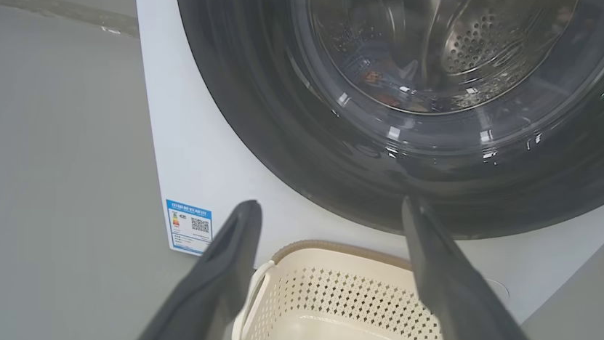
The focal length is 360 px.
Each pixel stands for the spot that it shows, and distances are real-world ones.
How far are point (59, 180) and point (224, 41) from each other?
542mm

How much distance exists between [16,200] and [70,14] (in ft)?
2.490

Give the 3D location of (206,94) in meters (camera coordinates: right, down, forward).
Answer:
(-0.103, -0.082, 0.395)

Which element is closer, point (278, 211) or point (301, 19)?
point (301, 19)

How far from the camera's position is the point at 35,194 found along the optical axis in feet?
2.179

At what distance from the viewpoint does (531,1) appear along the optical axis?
0.281 meters

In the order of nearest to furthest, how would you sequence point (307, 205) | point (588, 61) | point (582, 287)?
point (588, 61) → point (307, 205) → point (582, 287)

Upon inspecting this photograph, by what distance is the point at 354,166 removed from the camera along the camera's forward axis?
1.252ft

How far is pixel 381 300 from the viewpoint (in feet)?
1.725

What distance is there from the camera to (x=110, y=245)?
1.987ft

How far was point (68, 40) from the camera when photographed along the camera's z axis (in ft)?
3.596

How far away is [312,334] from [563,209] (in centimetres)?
37.9

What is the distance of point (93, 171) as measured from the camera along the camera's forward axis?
2.380ft

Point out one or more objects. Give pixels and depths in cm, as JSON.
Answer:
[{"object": "washing machine door", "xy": [240, 74], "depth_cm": 34.0}]

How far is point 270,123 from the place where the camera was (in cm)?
36.3

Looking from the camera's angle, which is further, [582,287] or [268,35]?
[582,287]

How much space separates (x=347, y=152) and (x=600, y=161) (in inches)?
9.46

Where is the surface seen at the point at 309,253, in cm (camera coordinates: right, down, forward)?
(1.2, 11.2, 49.3)
